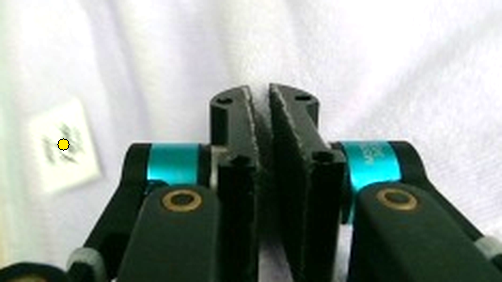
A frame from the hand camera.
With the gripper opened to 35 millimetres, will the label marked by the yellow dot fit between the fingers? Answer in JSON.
{"answer": true}
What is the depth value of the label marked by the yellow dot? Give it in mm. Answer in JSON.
{"answer_mm": 158}
